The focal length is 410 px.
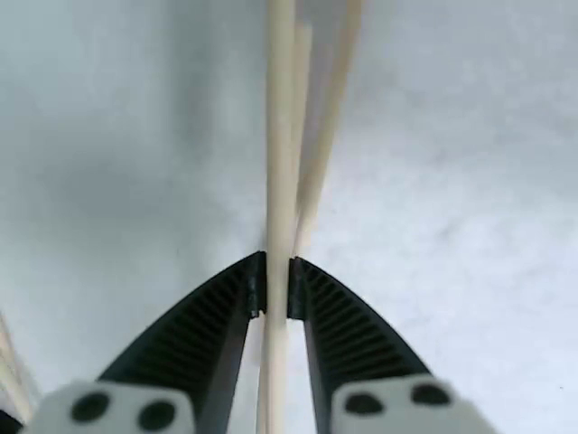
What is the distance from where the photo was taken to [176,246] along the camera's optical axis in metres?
0.147

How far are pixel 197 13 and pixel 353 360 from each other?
0.098 meters

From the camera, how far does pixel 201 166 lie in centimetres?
13.3

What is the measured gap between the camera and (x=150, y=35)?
11.4cm

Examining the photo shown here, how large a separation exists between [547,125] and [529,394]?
120mm

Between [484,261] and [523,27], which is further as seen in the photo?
[484,261]

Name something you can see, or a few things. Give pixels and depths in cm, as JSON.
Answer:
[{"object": "white tabletop", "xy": [470, 180], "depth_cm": 13.3}, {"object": "single wooden chopstick", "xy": [279, 136], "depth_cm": 12.0}]

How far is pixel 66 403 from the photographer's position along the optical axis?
2.82 inches

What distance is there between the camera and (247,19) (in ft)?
0.367

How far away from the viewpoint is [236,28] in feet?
0.371

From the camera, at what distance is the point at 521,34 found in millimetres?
112

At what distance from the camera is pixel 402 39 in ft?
0.371

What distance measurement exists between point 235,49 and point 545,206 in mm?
112

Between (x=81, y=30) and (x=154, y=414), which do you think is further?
(x=81, y=30)

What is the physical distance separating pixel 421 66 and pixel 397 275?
73mm

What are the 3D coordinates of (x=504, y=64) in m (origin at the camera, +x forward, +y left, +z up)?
(0.116, -0.059, 0.043)

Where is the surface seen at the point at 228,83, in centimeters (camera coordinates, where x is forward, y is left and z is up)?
(12.0, 2.0, 3.9)

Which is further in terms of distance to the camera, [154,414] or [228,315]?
[228,315]
